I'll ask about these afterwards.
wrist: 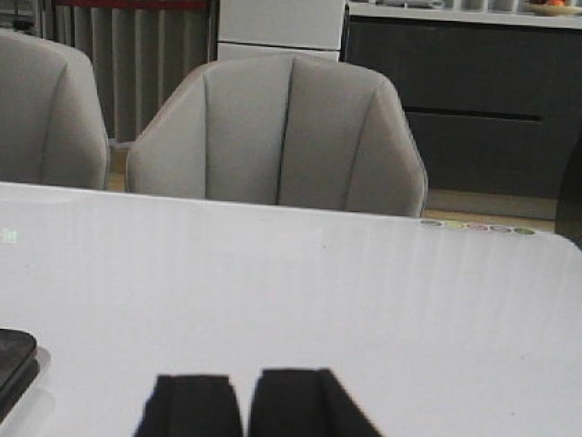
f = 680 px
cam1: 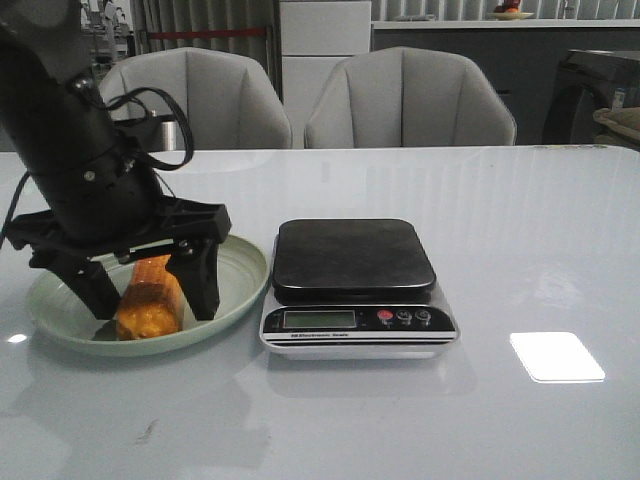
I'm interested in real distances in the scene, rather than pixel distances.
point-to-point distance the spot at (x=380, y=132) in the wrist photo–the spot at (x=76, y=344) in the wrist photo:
0.694 m
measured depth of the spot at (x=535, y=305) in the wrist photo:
0.667 m
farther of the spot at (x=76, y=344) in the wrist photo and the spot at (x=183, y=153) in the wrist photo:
the spot at (x=183, y=153) in the wrist photo
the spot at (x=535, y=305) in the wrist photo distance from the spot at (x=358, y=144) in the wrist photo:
0.516 m
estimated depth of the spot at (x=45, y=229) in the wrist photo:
0.746 m
